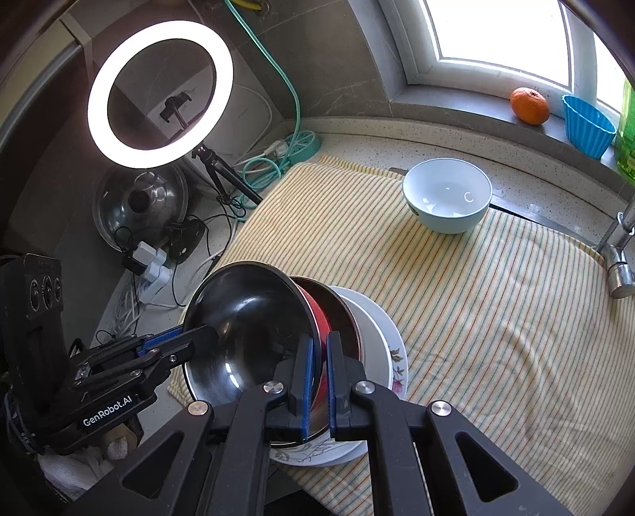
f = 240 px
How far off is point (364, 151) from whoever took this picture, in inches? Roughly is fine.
~18 inches
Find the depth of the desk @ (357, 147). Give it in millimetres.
~479 millimetres
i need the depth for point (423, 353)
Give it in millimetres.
~227 millimetres
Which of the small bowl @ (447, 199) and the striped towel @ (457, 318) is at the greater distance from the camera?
The small bowl
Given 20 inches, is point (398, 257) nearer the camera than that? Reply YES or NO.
YES
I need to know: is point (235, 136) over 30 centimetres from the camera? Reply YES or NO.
YES
